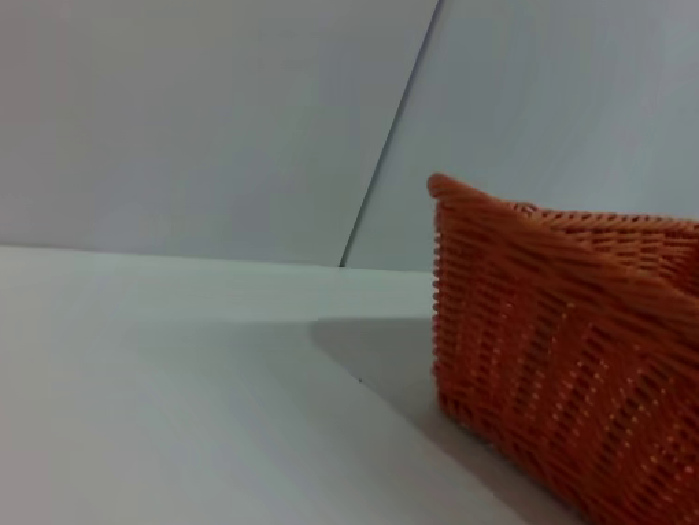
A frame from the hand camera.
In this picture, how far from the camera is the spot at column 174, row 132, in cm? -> Estimated at 42.7 centimetres.
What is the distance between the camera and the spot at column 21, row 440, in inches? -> That's 10.2 inches.
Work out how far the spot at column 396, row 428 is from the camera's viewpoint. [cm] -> I'd estimate 35.9 centimetres.
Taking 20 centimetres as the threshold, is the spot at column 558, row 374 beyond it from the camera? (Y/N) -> Y.
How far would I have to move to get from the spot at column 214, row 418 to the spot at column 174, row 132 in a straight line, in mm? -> It comes to 175 millimetres.
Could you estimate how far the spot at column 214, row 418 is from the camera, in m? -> Its depth is about 0.313 metres.
